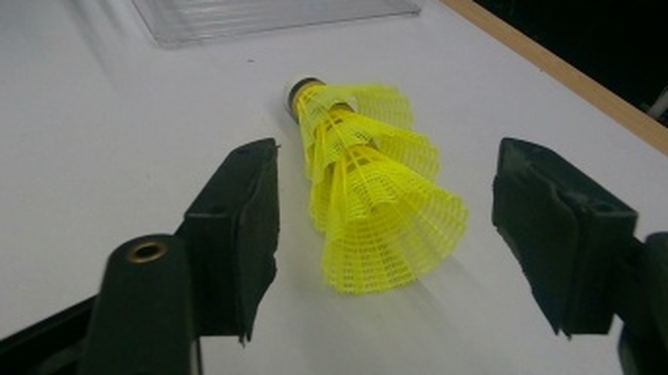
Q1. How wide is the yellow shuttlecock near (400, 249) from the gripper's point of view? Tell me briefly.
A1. 6 centimetres wide.

